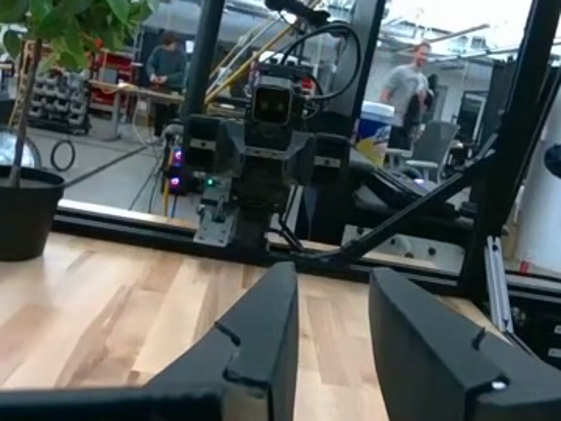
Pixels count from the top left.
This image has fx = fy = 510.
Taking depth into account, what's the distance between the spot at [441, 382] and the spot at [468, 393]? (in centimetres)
0.8 centimetres
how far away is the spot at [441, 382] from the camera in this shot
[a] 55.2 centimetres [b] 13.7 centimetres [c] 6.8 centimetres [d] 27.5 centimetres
c
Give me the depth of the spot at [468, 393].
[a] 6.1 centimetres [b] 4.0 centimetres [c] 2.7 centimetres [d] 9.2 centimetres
a
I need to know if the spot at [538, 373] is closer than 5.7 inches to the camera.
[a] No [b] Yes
b
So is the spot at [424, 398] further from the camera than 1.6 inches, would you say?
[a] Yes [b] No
a
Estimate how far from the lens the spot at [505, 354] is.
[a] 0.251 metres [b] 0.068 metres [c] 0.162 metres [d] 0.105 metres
b
